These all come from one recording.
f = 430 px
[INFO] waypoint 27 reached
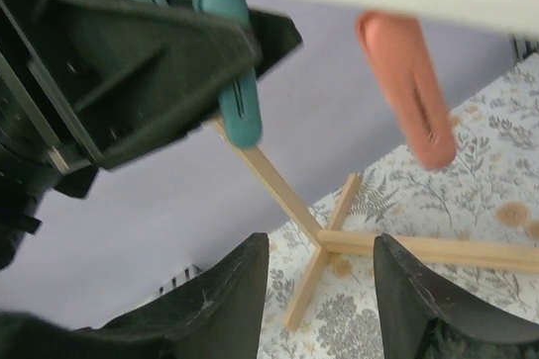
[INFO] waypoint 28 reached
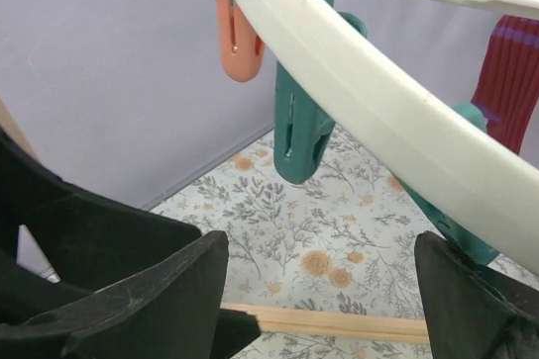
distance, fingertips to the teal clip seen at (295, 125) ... 5.0 centimeters
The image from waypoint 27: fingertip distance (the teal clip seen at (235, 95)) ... 6.1 centimeters
